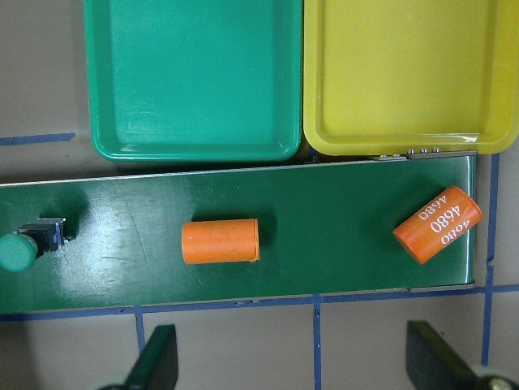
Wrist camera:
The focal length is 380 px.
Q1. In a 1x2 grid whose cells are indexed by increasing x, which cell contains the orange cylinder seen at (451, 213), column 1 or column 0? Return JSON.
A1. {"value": "column 1"}

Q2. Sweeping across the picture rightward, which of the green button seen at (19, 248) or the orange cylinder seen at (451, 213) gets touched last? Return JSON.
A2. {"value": "the orange cylinder"}

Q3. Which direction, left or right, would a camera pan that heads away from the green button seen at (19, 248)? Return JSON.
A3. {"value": "right"}

